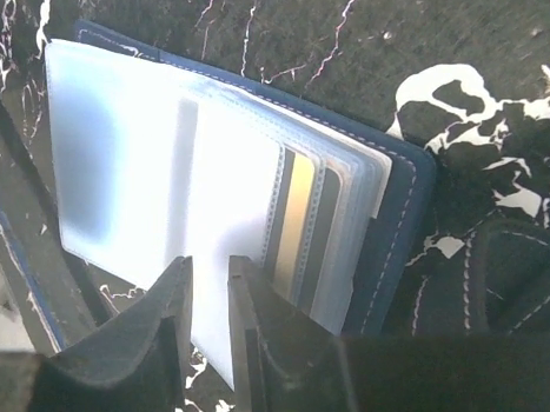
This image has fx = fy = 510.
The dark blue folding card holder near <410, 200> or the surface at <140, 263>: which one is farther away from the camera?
surface at <140, 263>
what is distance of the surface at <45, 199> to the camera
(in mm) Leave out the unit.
297
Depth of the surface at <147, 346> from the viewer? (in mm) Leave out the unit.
78
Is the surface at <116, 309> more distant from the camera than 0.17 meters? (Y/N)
Y
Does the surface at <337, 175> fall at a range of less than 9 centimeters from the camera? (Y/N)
N
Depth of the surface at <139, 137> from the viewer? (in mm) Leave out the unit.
173
